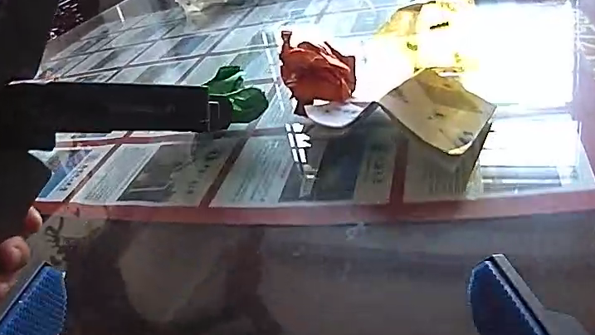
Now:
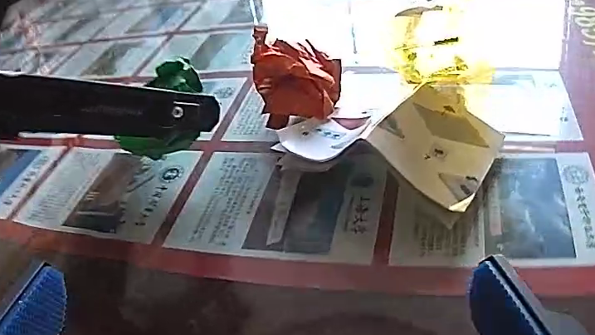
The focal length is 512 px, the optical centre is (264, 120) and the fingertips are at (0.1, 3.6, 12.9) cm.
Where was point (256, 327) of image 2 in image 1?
[294, 254]
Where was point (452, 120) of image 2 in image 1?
[450, 94]
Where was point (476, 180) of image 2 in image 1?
[472, 134]
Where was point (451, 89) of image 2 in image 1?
[449, 74]
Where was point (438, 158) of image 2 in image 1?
[438, 119]
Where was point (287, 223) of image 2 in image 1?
[315, 180]
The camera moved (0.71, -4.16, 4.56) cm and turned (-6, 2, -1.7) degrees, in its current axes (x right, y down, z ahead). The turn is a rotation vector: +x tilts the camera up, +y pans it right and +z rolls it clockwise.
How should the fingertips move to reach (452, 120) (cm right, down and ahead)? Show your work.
In image 1: (450, 94)
Lens distortion: small
Corrected for the turn = (450, 94) rotated by (6, -2, 1.7) degrees = (433, 46)
Disparity in y = 46 - 120 = -74 px
Pixels from centre = 46 - 120 = -74 px
Depth = (focal length * move down - pixels from centre * move ahead) / disparity = (512 * (-4.16) - (-74) * 4.56) / (-74) = (-2129.92 - (-337.44)) / (-74) = -1792.48 / (-74) = 24.2 cm
Right of the camera ~ 9.4 cm
Down from the camera ~ 0.0 cm
From the fingertips = (right, down, depth) - fingertips = (9.4, 0.0, 24.2) - (0.1, 3.6, 12.9) = (9.3, -3.6, 11.3) cm
If I closed now, would that point be between the fingertips? no
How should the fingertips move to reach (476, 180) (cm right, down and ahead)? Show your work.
In image 1: (472, 134)
Lens distortion: large, but it mostly cancels out here
Corrected for the turn = (472, 134) rotated by (6, -2, 1.7) degrees = (452, 86)
Disparity in y = 86 - 180 = -94 px
Pixels from centre = 86 - 120 = -34 px
Depth = (focal length * move down - pixels from centre * move ahead) / disparity = (512 * (-4.16) - (-34) * 4.56) / (-94) = (-2129.92 - (-155.04)) / (-94) = -1974.88 / (-94) = 21.0 cm
Right of the camera ~ 9.4 cm
Down from the camera ~ 2.7 cm
From the fingertips = (right, down, depth) - fingertips = (9.4, 2.7, 21.0) - (0.1, 3.6, 12.9) = (9.3, -0.9, 8.1) cm
If I closed now, would that point be between the fingertips? no
